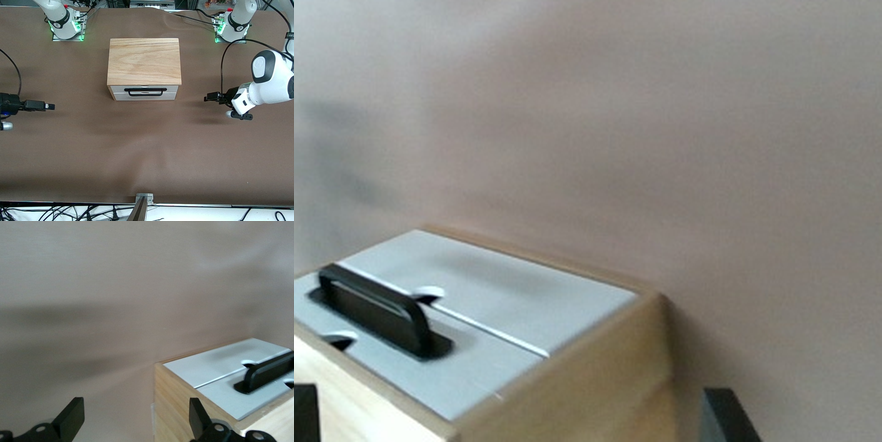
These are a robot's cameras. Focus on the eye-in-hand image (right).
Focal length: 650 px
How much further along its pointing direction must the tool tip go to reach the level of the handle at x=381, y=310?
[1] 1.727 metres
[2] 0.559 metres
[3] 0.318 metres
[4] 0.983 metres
3
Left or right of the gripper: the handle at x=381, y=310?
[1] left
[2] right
1
